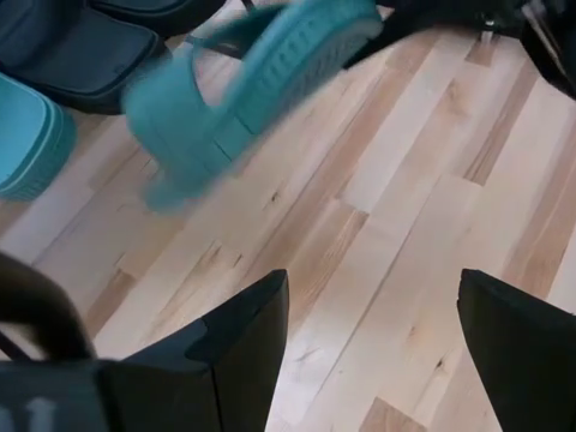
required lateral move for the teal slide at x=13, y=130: Left.
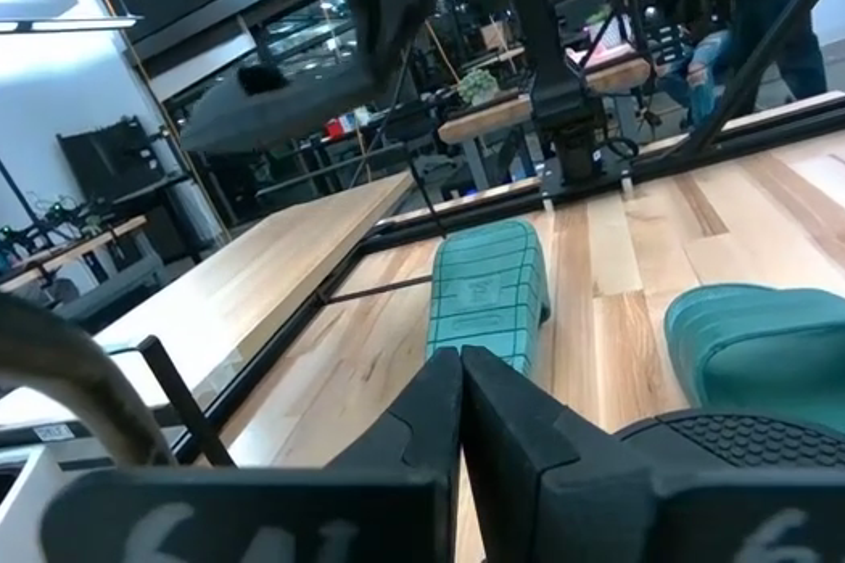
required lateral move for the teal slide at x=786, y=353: Right.
